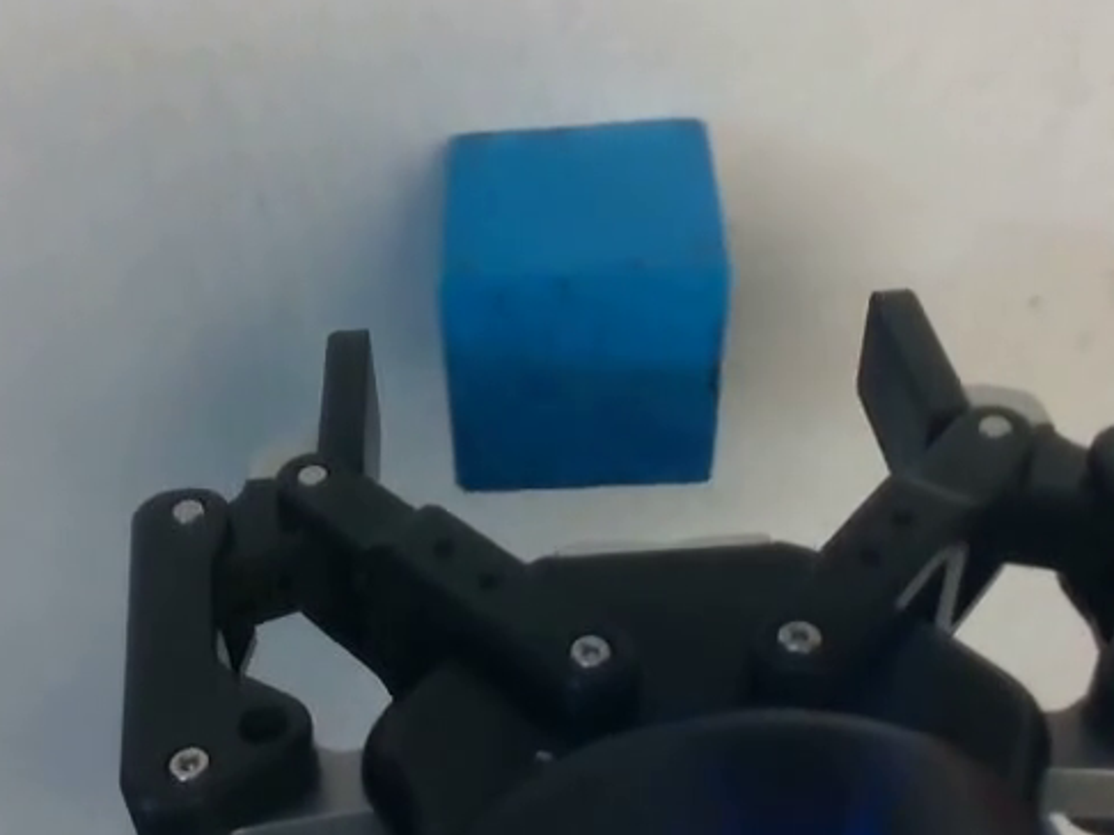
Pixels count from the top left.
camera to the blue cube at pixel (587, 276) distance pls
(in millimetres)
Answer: Around 233 mm.
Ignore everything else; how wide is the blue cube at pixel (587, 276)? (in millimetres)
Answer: Around 48 mm.
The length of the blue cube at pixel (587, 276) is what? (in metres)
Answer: Around 0.068 m.
